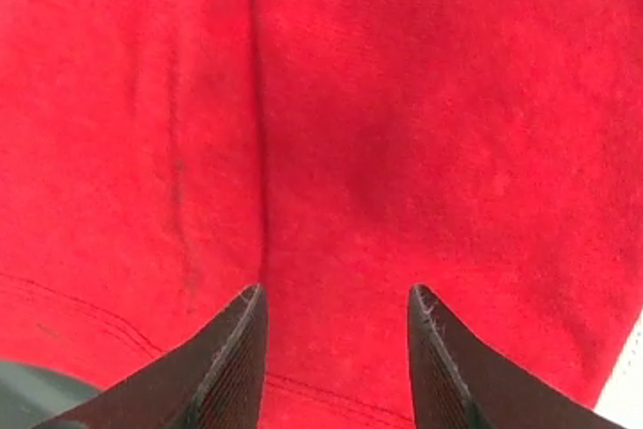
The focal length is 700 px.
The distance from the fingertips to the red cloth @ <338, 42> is 6.9 cm.
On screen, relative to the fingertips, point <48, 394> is lower.
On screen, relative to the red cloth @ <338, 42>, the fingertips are lower.
